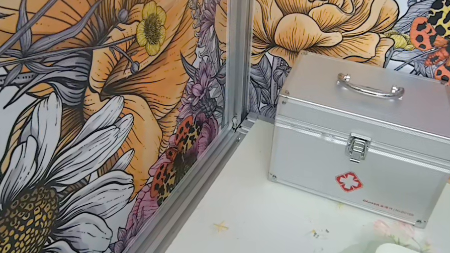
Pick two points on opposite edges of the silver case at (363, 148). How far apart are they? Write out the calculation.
Physical size ≈ 21.4 cm
Edges: (347, 203), (387, 69)
Size in the image = √((387 - 347)² + (203 - 69)²) = 140 px
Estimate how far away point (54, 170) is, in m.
0.341
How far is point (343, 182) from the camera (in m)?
0.520
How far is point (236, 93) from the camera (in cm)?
71.3
